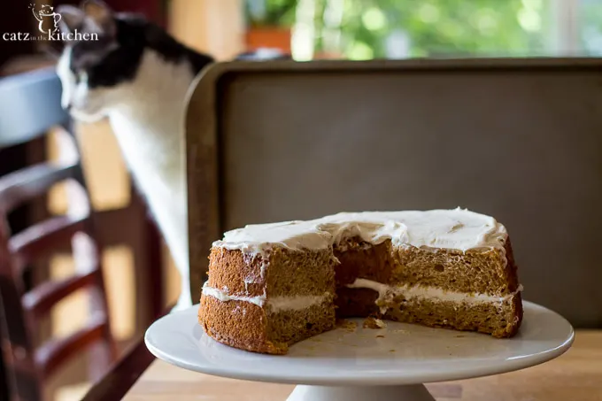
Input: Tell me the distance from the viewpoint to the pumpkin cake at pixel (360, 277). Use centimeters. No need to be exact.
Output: 85 centimeters.
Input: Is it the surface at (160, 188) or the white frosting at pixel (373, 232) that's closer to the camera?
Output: The white frosting at pixel (373, 232).
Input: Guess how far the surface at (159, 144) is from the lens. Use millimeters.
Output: 1012 millimeters.
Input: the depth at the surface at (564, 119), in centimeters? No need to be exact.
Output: 91 centimeters.
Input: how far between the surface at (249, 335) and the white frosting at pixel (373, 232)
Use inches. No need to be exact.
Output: 6 inches.
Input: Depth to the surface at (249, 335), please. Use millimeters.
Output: 733 millimeters.
